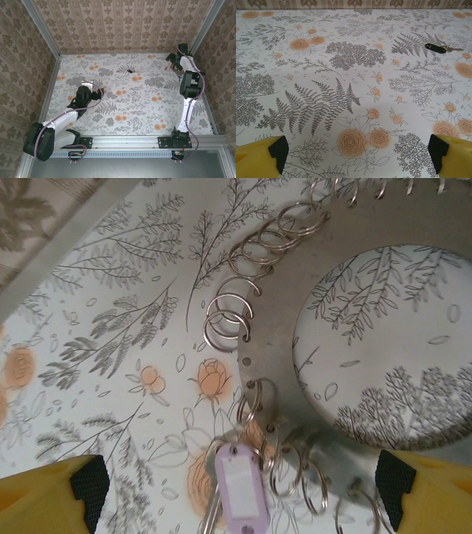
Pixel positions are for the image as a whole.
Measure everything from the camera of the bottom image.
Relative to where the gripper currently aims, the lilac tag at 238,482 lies 0.0 cm left and 4.5 cm down.
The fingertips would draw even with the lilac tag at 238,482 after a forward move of 3.3 cm.
